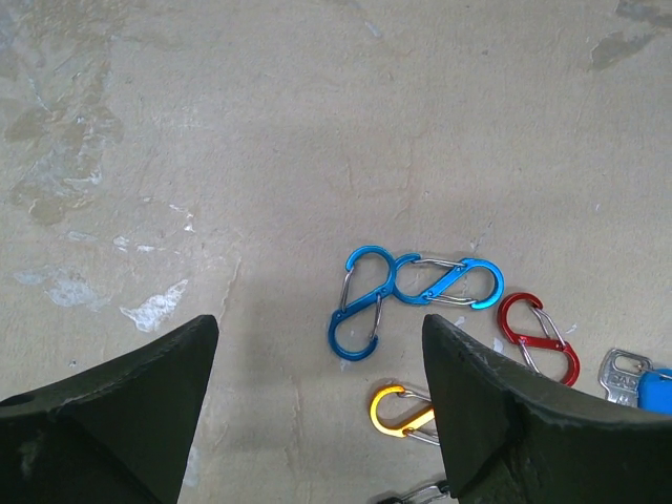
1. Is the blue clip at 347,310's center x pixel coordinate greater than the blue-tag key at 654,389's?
no
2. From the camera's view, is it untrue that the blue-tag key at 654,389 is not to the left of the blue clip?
no
